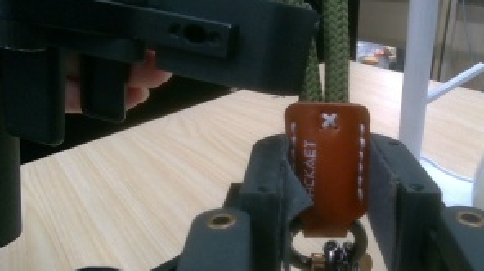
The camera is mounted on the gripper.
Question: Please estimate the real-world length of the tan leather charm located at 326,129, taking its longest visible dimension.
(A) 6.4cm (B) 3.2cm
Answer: (B) 3.2cm

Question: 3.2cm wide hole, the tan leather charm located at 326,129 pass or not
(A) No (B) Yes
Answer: (B) Yes

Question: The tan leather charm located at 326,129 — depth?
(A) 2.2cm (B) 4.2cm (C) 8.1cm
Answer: (C) 8.1cm

